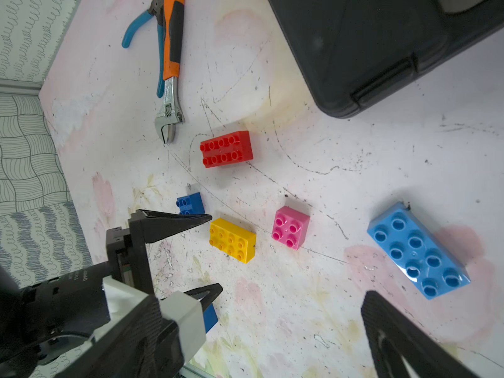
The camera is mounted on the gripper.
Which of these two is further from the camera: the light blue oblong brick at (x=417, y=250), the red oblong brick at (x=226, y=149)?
red oblong brick
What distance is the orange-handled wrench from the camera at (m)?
0.266
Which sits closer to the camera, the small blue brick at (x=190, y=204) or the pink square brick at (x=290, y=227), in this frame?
pink square brick
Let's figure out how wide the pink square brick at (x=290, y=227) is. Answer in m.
0.035
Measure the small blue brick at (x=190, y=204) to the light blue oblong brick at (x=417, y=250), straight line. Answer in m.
0.262
